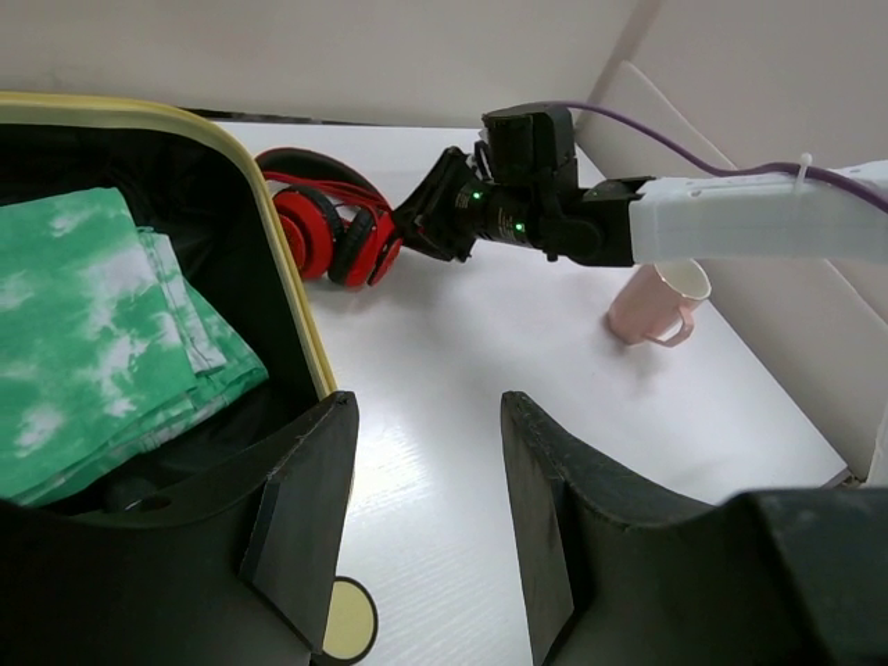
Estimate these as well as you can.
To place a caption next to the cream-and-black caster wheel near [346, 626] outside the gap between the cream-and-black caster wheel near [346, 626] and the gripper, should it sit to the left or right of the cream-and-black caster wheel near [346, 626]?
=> Left.
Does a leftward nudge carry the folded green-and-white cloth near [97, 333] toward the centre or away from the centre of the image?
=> Away from the centre.
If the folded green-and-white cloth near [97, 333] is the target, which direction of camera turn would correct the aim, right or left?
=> Left.
